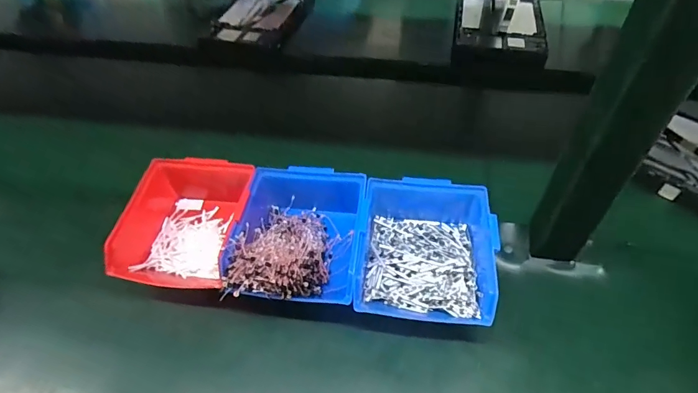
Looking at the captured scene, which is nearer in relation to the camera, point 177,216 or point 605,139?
point 605,139

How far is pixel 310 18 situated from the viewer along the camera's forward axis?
0.826m

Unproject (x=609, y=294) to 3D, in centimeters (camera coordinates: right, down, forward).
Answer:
(25.6, 9.7, 40.5)

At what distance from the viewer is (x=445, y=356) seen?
37.4cm

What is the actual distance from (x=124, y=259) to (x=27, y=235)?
1.012 ft

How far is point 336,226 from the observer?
1.503 ft

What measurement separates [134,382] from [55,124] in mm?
424

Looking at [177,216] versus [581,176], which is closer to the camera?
[581,176]

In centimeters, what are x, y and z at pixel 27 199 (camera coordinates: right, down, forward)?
(-43.0, 0.5, 55.1)

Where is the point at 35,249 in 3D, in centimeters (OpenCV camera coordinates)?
(-49.1, 8.2, 64.4)

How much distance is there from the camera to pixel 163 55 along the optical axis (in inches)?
28.62

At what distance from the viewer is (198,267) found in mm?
422

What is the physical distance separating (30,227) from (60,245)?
11.1cm

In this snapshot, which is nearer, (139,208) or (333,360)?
(333,360)

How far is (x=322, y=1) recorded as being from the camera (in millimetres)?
862

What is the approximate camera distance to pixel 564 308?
0.397m

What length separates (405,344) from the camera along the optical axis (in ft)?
1.246

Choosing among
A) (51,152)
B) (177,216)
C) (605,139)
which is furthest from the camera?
(51,152)

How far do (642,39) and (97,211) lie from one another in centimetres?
85.0

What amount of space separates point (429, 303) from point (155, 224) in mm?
305

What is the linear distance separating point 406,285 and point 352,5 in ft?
3.242

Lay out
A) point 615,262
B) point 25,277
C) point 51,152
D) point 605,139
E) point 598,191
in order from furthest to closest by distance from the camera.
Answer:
point 25,277, point 51,152, point 615,262, point 598,191, point 605,139

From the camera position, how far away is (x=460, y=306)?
1.229 feet
